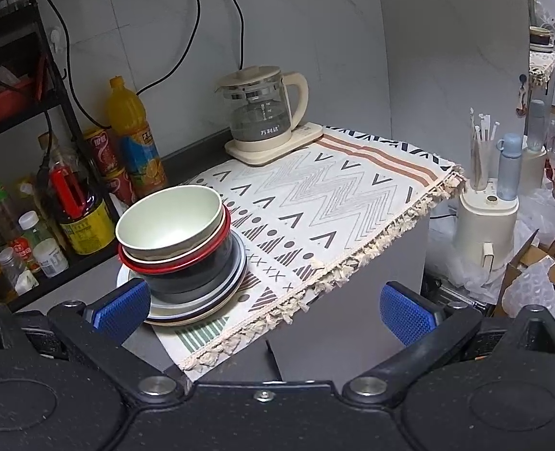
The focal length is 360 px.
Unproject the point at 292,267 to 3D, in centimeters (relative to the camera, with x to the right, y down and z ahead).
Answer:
(2.3, 6.3, 54.0)

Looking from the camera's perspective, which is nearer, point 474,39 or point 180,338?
point 180,338

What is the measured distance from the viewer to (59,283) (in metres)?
0.593

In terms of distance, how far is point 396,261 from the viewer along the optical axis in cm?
72.9

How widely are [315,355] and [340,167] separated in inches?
15.35

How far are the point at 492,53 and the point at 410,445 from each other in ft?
4.091

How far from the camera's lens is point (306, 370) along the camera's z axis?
681mm

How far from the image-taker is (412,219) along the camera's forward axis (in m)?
0.635

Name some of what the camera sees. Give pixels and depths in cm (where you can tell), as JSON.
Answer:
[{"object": "pale green bowl", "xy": [171, 223], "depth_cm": 53.4}, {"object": "patterned cloth", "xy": [329, 191], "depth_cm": 68.9}, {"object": "glass kettle", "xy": [267, 114]}, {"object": "red-rimmed bowl", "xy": [187, 276], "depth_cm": 45.0}]

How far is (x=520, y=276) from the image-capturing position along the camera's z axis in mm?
752

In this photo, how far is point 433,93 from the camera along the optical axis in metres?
1.186

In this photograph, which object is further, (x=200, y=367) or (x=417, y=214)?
(x=417, y=214)

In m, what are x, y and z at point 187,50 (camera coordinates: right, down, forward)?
(-0.218, -0.427, 0.791)

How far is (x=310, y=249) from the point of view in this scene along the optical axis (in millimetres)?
569

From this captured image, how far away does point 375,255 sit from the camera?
0.574 meters

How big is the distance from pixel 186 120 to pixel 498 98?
995 mm

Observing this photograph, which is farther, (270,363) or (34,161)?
(34,161)

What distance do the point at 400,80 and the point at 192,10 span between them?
870 mm
